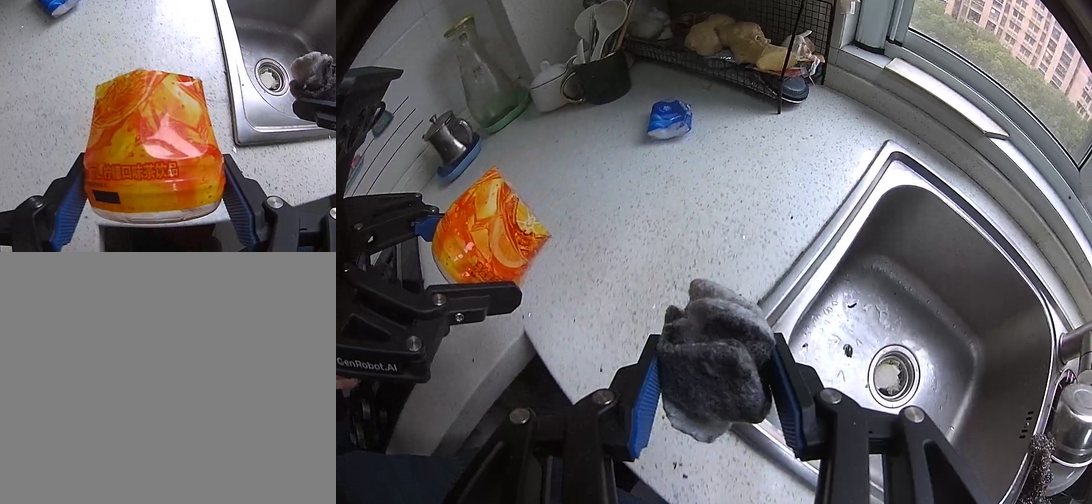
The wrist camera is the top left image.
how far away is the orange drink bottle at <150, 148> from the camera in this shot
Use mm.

It's 89 mm away.

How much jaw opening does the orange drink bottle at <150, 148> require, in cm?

Just about 6.1 cm.

